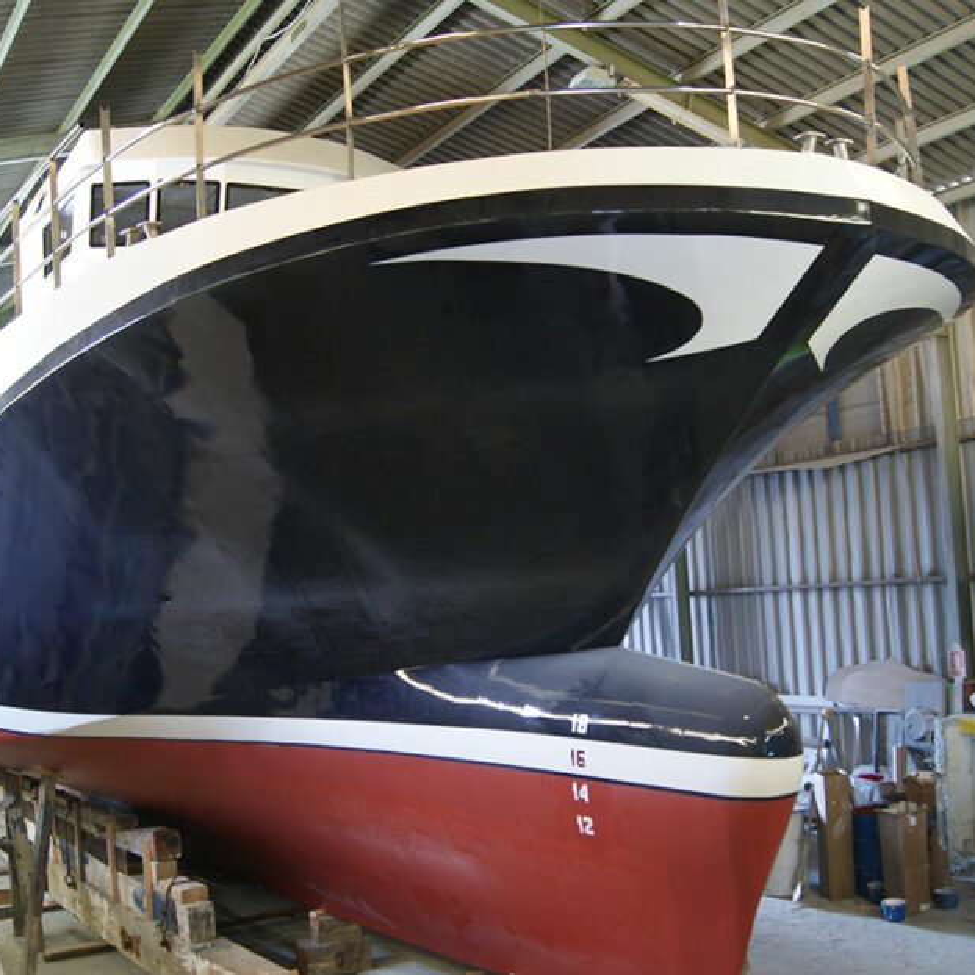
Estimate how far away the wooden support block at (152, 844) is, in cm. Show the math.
Edge pixels: (116, 844), (182, 844)
Physical size ≈ 31.4 cm
Size in the image = 182 - 116 = 66 px
Focal length ≈ 1140 px
Distance from the camera = focal length * physical size / size in the image = 1140 * 31.4 / 66 = 542.4 cm
